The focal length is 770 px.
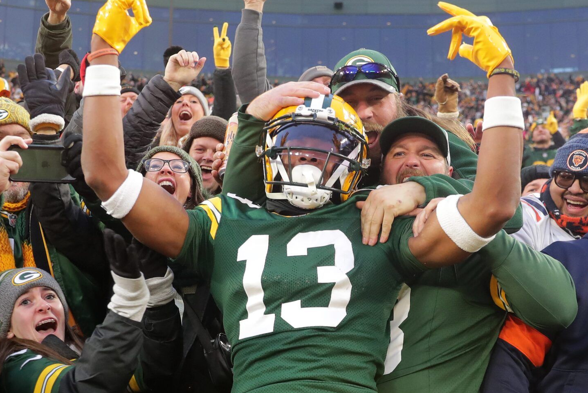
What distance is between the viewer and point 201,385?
3.79m

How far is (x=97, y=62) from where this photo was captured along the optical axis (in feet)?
9.86

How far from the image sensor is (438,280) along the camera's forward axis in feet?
10.4

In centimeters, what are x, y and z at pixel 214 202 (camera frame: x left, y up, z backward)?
(34, -2, -327)

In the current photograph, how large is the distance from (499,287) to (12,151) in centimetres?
214

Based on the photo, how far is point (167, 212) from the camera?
301 cm

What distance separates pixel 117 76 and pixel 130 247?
654 mm

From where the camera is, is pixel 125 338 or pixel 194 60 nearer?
pixel 125 338

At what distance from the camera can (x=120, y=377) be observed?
9.98ft

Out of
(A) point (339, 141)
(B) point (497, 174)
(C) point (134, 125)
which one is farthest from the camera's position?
(C) point (134, 125)

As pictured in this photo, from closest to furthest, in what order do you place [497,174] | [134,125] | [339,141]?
[497,174], [339,141], [134,125]

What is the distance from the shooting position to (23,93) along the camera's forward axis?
14.5 ft

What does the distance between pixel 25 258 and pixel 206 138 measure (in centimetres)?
162

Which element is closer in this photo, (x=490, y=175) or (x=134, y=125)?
(x=490, y=175)

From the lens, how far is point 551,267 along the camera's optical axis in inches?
123

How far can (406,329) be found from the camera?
312 cm

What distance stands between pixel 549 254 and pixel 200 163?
2.60 meters

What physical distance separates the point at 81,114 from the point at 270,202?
2.04 meters

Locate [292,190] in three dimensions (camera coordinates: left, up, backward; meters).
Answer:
(0.01, 0.03, -3.14)

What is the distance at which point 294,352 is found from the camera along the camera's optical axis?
281cm

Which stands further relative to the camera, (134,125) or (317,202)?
(134,125)

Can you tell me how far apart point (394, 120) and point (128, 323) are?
147 cm

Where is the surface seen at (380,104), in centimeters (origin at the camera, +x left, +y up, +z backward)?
(-46, 49, -414)
